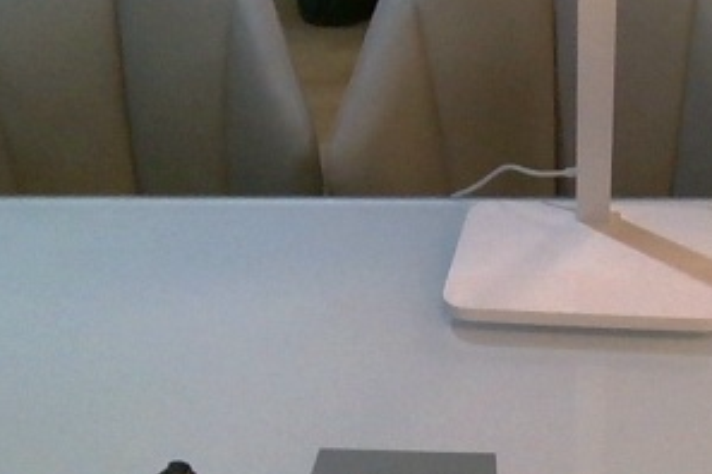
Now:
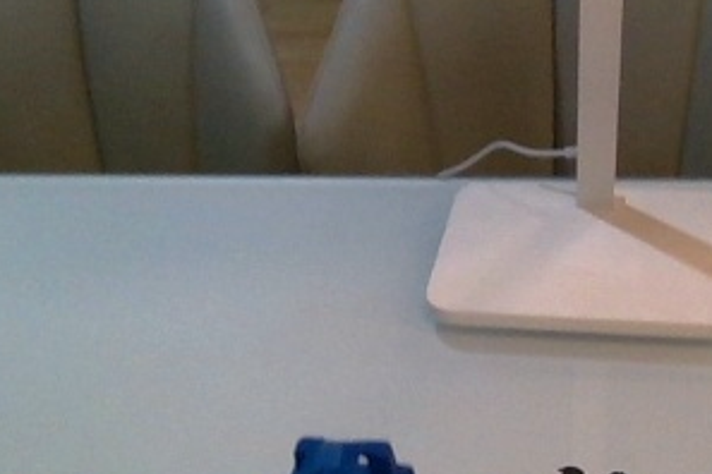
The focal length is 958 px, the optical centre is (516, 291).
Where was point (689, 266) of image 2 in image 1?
[677, 272]
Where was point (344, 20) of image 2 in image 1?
[364, 60]
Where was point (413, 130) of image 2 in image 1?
[427, 158]
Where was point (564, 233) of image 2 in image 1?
[566, 243]
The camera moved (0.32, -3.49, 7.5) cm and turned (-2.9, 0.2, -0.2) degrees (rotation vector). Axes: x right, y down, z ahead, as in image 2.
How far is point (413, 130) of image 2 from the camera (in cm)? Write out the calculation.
Same point in image 1: (427, 158)
Lens distortion: small
Corrected for the turn = (427, 158) rotated by (2.9, -0.2, 0.2) degrees = (423, 108)
Disparity in y = 108 - 130 = -22 px
Pixels from centre = 108 - 291 = -183 px
Depth = (focal length · move down - pixels from centre · move ahead) / disparity = (958 · (-3.49) - (-183) · 7.5) / (-22) = (-3343.42 - (-1372.5)) / (-22) = -1970.92 / (-22) = 89.6 cm
